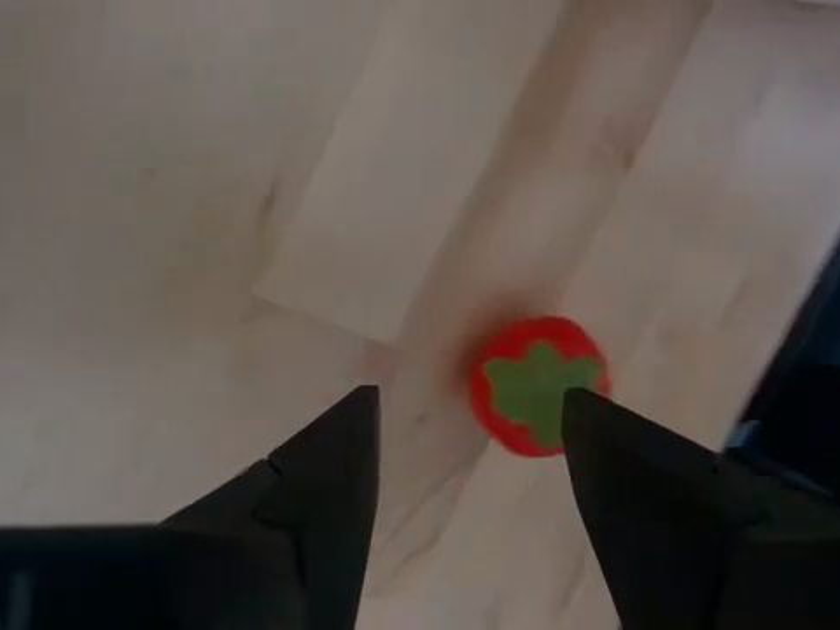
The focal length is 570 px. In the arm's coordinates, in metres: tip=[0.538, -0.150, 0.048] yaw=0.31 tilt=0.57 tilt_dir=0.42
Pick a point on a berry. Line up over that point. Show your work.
Berry: at (538, 384)
Where the gripper would land: (364, 351)
Offset right in the image ≈ 0.036 m
Offset up in the image ≈ -0.008 m
Image right, in the arm's axes = (cos(yaw), sin(yaw)) = (cos(0.31), sin(0.31)) = (0.952, 0.305)
Image up, in the arm's axes = (-sin(yaw), cos(yaw)) = (-0.305, 0.952)
Move = offset right × image right + offset up × image up = 0.036 × (0.952, 0.305) + (-0.008) × (-0.305, 0.952) = (0.037, 0.003) m
Target = tip + move = (0.538, -0.150) + (0.037, 0.003) = (0.575, -0.147) m
Length of the move = √(0.037² + 0.003²) = 0.037 m
Lined up before moving (within 0.02 m)? 0.037 ≥ 0.02, so no
